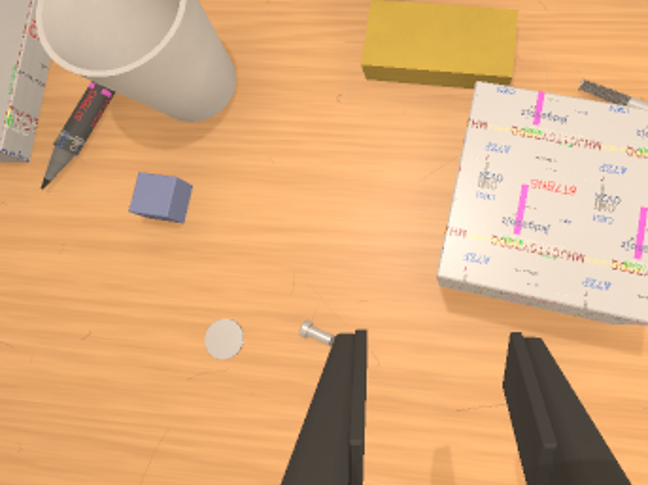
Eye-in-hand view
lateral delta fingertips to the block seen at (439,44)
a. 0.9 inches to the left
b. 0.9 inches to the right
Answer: b
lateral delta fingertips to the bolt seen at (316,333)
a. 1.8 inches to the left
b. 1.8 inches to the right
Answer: a
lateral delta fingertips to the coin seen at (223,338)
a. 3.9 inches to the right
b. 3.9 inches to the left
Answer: b
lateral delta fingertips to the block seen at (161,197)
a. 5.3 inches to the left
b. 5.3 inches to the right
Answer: a
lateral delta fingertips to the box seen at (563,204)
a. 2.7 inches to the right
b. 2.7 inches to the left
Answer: a
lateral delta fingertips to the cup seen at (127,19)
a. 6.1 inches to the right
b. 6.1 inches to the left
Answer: b
